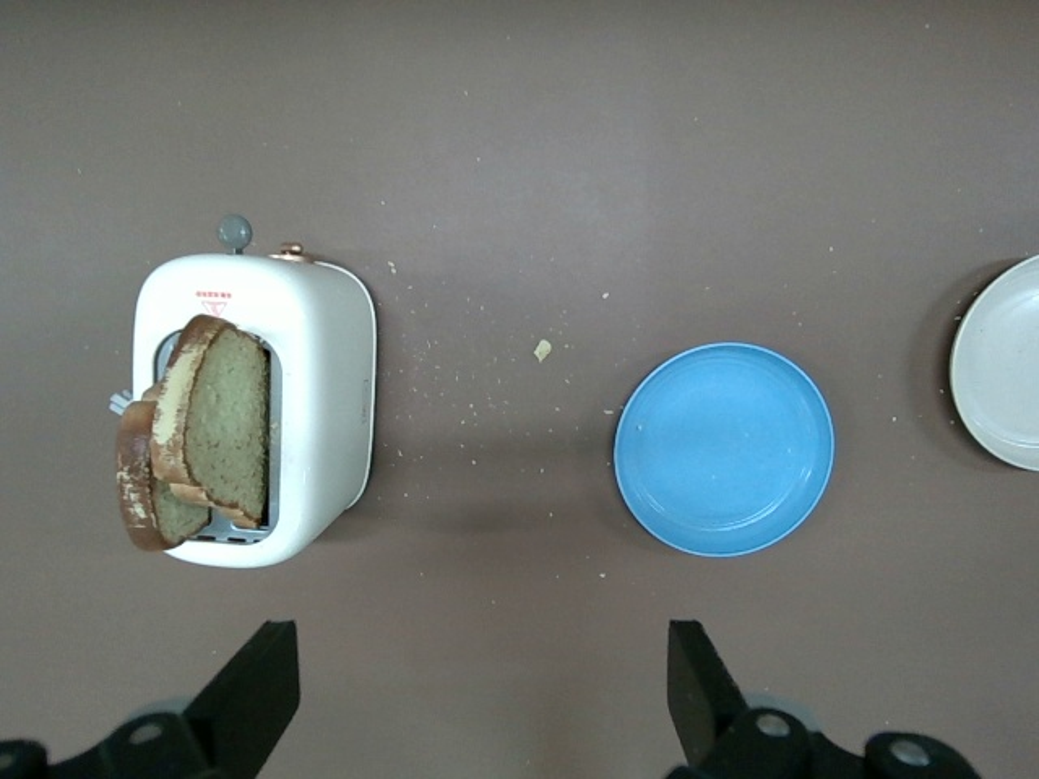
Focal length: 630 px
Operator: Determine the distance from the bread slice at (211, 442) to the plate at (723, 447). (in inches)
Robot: About 16.9 inches.
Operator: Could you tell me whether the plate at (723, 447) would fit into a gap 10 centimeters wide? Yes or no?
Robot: no
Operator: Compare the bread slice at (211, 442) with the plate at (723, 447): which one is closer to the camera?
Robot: Pretty sure it's the bread slice.
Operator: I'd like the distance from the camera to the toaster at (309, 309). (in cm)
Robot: Looks like 43.3 centimeters.
